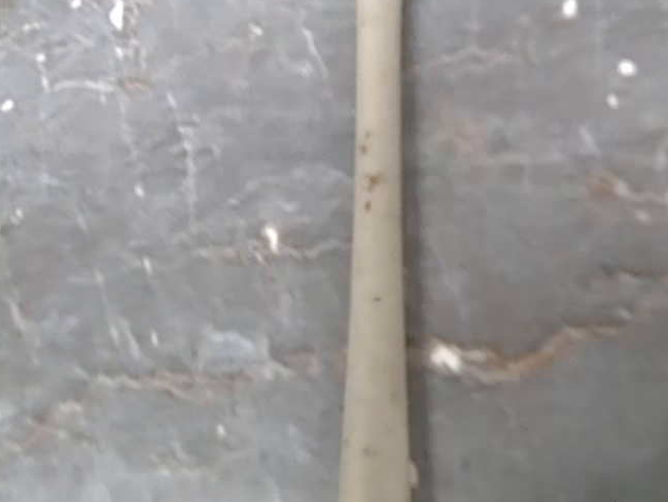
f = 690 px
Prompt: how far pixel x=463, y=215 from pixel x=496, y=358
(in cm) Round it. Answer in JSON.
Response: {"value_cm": 2}

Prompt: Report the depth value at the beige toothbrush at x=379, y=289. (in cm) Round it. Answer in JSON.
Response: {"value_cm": 10}

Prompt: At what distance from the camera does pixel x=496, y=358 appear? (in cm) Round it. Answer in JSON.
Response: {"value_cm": 10}

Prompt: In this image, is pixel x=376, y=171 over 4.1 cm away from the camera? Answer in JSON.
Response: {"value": true}

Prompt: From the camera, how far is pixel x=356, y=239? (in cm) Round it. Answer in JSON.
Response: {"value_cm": 10}

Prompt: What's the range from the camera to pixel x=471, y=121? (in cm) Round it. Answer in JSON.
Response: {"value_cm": 10}

